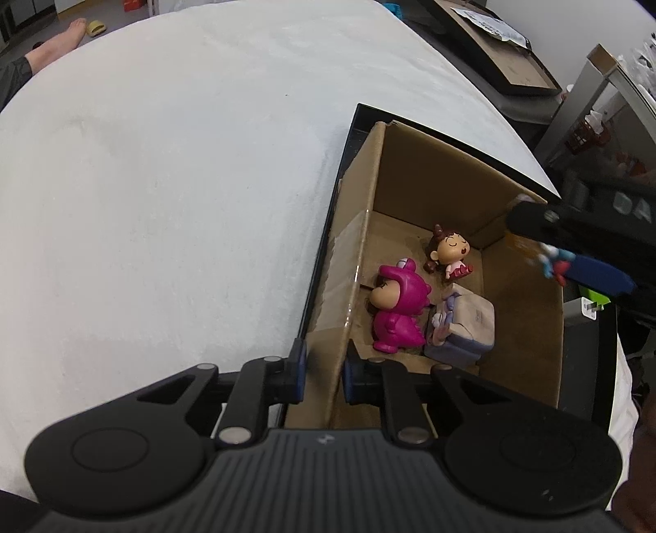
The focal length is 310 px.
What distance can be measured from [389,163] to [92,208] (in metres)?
0.256

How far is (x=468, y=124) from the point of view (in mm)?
347

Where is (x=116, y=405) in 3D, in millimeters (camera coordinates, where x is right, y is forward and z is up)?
(-54, 60, -34)

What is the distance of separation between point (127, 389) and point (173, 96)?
0.302m

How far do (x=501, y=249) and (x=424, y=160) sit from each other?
0.377 feet

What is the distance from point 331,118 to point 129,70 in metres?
0.291

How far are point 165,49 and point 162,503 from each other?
490 millimetres

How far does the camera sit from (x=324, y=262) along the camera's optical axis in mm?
196

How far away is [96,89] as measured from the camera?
0.259 metres

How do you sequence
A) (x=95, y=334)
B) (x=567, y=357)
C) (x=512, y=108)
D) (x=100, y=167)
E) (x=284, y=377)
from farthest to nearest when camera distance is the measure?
(x=512, y=108) > (x=567, y=357) > (x=100, y=167) > (x=95, y=334) > (x=284, y=377)

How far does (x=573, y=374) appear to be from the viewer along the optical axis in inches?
10.23

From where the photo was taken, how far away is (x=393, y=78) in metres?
0.353

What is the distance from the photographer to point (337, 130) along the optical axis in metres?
0.292

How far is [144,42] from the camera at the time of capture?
0.997ft

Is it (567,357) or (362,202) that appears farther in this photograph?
(567,357)

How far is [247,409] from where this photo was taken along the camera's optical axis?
0.232 ft

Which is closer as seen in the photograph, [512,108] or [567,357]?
[567,357]

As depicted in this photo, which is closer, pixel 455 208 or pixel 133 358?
pixel 133 358

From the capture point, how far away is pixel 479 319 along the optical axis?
193mm

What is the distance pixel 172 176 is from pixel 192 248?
76 mm

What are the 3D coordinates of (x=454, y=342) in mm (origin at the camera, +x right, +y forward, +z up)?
(87, 190, -46)

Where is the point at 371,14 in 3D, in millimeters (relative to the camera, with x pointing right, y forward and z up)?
(89, 425, 499)

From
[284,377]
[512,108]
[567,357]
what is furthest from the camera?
[512,108]
